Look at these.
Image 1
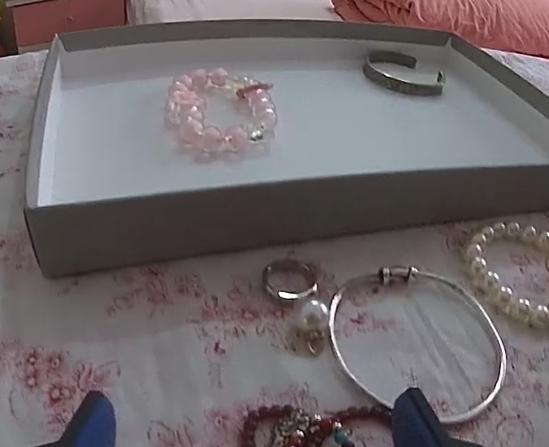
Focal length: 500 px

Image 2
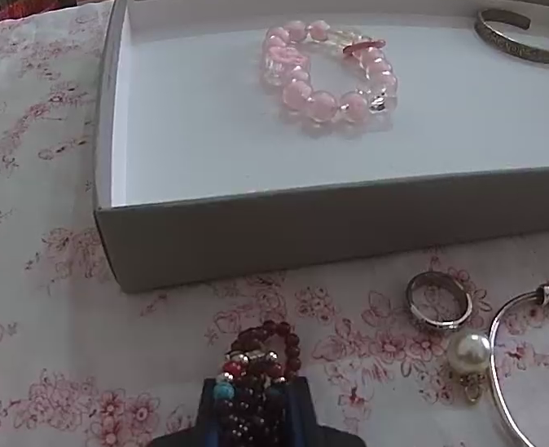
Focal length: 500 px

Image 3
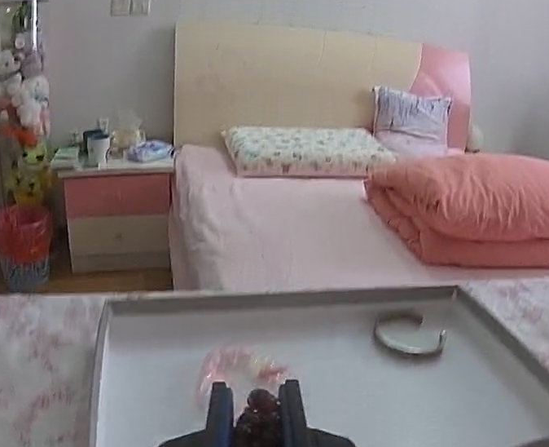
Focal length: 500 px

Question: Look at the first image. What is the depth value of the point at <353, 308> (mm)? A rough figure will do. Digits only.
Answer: 189

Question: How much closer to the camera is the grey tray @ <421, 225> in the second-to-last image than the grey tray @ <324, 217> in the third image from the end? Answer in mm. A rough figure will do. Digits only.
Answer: 54

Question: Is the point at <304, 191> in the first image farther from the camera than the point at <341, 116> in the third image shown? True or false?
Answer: false

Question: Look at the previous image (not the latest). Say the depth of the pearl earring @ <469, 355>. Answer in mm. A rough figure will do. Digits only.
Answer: 127

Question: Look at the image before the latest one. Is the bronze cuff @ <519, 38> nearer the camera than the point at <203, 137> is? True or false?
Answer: false

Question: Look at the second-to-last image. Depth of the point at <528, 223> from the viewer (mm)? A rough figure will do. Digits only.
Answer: 164

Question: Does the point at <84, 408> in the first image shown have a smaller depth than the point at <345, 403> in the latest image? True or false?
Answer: true

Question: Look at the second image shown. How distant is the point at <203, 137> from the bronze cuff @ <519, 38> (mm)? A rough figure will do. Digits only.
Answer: 241

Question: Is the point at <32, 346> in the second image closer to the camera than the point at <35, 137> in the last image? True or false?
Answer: true

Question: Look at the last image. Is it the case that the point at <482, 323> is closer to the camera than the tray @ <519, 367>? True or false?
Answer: false

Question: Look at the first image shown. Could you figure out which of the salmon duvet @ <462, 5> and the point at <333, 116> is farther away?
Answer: salmon duvet @ <462, 5>

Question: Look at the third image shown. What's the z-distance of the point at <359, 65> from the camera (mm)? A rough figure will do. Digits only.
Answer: 2261

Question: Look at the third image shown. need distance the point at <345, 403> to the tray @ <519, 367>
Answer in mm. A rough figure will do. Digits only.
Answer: 153

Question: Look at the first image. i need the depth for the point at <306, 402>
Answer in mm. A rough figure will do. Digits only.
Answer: 154

